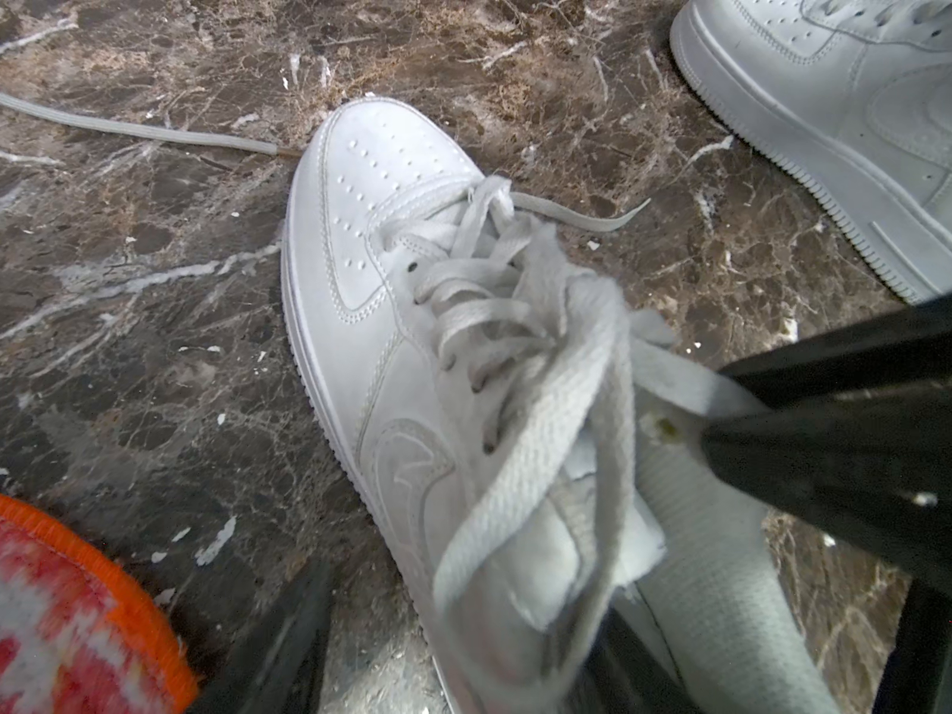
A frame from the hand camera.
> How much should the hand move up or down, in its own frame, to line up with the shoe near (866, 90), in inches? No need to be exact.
up: 4
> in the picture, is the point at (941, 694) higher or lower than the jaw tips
lower
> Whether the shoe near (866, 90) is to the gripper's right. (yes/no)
yes
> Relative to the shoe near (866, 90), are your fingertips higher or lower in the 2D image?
lower
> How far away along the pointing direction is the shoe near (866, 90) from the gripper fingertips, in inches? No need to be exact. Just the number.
9
